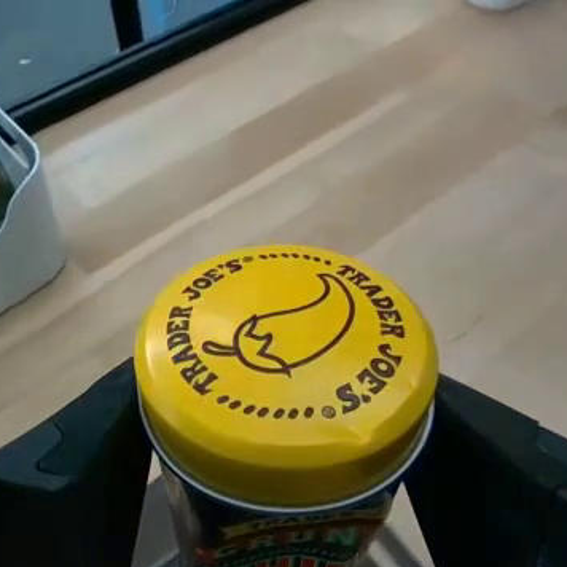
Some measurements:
1. Shift the hand to face the yellow-lidded jar at column 285, row 359: how much over and up or down, in meters? Roughly is fine. Answer in JSON. Positive means right and up.
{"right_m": 0.00, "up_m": 0.02}
